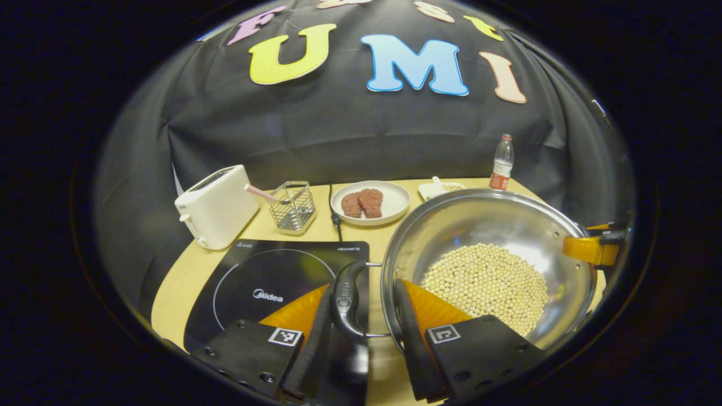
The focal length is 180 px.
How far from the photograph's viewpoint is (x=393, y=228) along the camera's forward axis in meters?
0.412

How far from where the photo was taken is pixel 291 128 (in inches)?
21.32

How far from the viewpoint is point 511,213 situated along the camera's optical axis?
0.200 m

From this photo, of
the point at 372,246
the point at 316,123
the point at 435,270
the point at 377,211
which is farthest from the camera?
the point at 316,123

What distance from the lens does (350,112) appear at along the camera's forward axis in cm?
52.2

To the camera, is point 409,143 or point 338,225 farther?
point 409,143

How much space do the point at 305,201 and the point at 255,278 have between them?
0.289 metres

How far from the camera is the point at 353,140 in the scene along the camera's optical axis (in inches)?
22.71

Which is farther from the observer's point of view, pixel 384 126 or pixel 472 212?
pixel 384 126

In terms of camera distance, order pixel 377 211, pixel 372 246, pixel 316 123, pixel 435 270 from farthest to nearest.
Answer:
1. pixel 316 123
2. pixel 377 211
3. pixel 372 246
4. pixel 435 270

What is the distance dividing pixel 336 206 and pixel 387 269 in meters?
0.367

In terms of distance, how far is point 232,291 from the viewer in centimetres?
20.3

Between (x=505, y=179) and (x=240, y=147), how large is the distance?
93.2cm

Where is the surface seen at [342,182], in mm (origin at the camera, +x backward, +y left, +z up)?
(-674, 74, 90)

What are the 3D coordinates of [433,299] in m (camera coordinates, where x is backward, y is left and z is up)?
(-0.102, -0.050, -0.076)

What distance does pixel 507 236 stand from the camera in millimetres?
207

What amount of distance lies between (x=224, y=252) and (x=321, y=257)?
310 mm

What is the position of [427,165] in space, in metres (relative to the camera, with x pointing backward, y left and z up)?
(-0.612, -0.238, 0.159)

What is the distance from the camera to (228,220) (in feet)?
1.262

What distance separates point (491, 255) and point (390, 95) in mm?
570

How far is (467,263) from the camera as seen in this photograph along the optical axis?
201 mm

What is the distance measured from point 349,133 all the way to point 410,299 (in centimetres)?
57.7

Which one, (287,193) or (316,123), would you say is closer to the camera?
(287,193)
